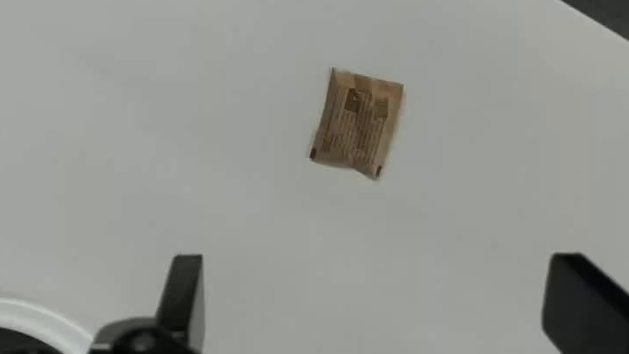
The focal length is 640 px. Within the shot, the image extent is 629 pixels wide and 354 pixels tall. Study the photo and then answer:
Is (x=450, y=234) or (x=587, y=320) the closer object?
(x=587, y=320)

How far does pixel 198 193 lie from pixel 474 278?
0.648 ft

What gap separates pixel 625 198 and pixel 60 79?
0.386 metres

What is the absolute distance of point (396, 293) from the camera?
444 millimetres

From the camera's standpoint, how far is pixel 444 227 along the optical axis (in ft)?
1.426

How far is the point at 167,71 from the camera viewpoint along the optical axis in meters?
0.437

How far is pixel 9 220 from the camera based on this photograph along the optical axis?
1.508 ft

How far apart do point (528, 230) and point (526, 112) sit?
77mm

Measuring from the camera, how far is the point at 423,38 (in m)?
0.417

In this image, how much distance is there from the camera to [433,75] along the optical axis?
0.420m

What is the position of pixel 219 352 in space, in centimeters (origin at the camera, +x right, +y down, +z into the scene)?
(-6.9, 12.9, 46.0)

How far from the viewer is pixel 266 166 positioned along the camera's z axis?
44.0cm

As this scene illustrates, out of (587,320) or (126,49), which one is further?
(126,49)

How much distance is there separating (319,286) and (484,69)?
0.181 metres

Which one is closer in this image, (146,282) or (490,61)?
(490,61)

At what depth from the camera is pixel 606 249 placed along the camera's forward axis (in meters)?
0.427

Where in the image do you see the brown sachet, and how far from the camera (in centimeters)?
[358,125], 42.8 centimeters

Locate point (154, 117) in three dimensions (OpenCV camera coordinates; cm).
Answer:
(-11.3, -4.2, 44.3)
